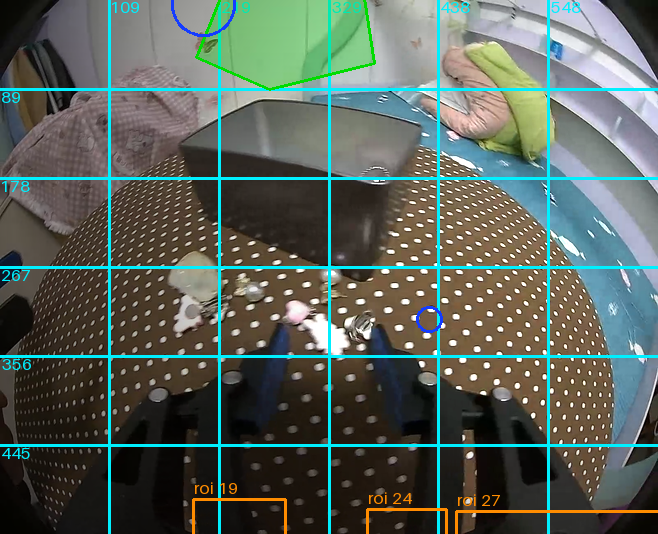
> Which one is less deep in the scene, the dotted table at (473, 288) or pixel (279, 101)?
The dotted table at (473, 288)
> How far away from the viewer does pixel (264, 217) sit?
Approx. 15.0cm
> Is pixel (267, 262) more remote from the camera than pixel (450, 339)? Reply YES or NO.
YES
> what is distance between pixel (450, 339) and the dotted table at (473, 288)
Approx. 4.3cm
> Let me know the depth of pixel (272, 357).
Approx. 8.8cm
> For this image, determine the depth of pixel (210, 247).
Approx. 17.0cm
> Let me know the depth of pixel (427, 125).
Approx. 101.4cm
